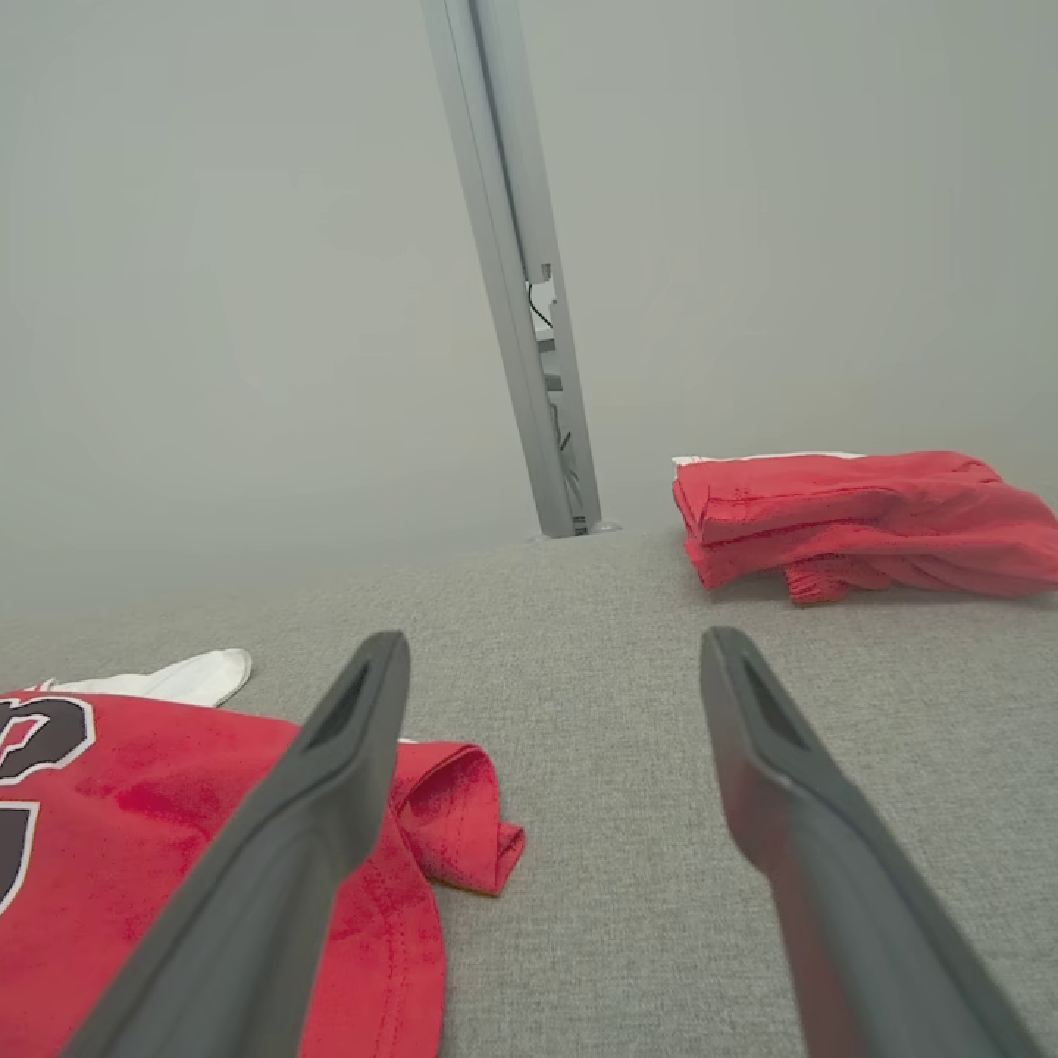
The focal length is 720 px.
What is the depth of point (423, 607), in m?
0.401
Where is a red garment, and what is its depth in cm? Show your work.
Location: (869, 523)
Endpoints: (688, 533), (1055, 520)
Size in pixels = √((1055 − 688)² + (533 − 520)²) = 367 px
Physical size ≈ 15.6 cm
Depth = focal length × physical size / size in pixels = 720 × 15.6 / 367 = 30.6 cm
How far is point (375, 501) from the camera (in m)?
0.775
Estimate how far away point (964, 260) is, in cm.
62.1
